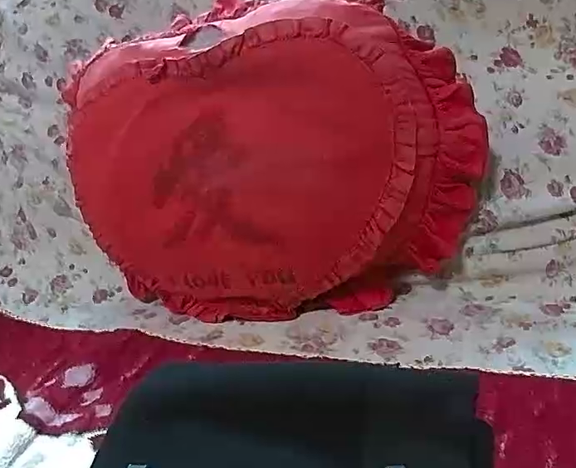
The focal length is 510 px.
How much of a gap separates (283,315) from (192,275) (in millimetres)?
97

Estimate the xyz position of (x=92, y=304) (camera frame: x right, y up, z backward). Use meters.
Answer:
(-0.249, -0.083, -0.617)

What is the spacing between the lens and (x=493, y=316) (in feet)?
1.430

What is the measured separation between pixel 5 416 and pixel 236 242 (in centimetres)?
26.1

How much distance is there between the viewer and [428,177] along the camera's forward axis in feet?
1.434

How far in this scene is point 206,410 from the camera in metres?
0.252

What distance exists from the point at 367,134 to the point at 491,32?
224 mm

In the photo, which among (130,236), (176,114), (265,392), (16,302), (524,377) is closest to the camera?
(265,392)

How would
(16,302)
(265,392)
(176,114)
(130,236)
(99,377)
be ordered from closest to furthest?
(265,392)
(99,377)
(176,114)
(130,236)
(16,302)

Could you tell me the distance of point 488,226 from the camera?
471mm

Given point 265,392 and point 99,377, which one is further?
point 99,377

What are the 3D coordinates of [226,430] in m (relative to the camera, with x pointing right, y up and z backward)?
(-0.030, -0.097, -0.240)

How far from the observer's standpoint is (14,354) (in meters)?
0.482

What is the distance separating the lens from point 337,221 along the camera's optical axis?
17.41 inches

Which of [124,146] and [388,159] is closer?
[388,159]

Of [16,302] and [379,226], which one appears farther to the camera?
[16,302]

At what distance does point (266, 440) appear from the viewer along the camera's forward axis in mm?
230

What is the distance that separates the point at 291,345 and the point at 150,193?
19.8 cm

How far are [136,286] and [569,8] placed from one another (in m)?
0.593

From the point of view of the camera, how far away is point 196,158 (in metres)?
0.457

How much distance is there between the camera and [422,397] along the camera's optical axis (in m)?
0.225

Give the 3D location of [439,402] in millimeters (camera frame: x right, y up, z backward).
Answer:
(71, -75, -221)

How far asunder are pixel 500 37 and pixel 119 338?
50.0 centimetres
